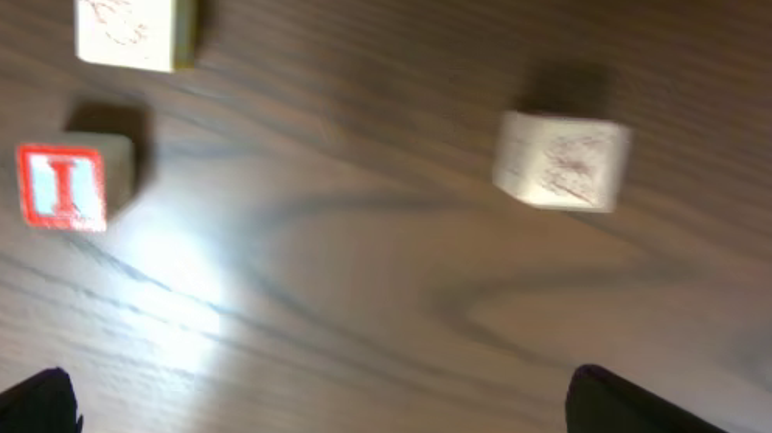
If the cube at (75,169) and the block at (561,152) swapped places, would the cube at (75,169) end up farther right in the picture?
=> yes
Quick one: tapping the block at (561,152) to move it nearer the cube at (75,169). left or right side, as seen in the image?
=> right
